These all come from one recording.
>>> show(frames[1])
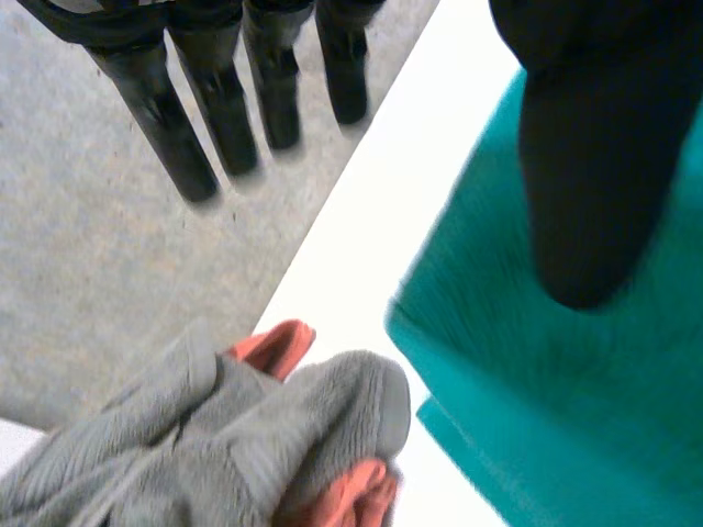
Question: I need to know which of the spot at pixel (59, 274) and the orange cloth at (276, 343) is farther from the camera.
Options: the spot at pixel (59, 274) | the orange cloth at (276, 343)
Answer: the spot at pixel (59, 274)

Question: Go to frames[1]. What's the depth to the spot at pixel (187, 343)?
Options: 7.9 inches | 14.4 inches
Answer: 14.4 inches

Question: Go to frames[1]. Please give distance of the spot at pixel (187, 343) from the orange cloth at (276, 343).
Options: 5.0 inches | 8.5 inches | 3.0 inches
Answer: 3.0 inches

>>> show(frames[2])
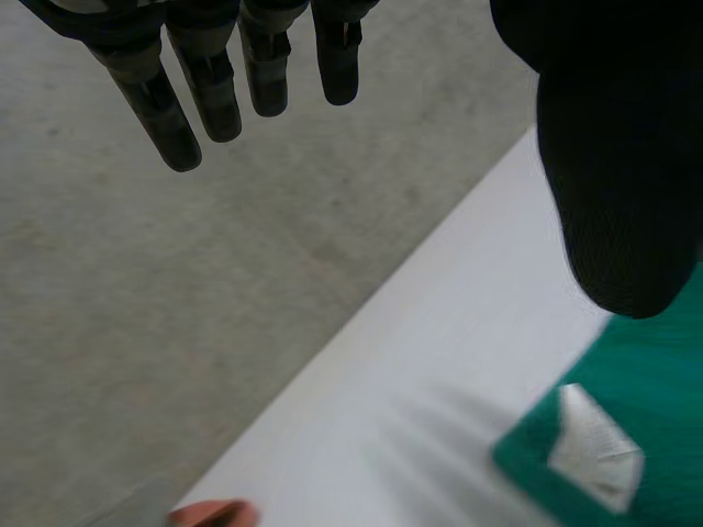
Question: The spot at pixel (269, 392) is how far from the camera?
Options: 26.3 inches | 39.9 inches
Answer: 26.3 inches

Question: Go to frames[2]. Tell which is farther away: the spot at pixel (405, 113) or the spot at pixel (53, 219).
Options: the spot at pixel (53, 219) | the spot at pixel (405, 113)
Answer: the spot at pixel (405, 113)

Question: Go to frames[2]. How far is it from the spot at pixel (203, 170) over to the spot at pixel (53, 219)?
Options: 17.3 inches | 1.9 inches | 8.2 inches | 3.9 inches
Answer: 8.2 inches

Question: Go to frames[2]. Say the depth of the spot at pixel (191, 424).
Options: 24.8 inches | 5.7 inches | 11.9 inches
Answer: 24.8 inches

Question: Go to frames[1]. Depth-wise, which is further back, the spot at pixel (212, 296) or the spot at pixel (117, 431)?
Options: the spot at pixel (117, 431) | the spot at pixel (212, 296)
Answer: the spot at pixel (212, 296)

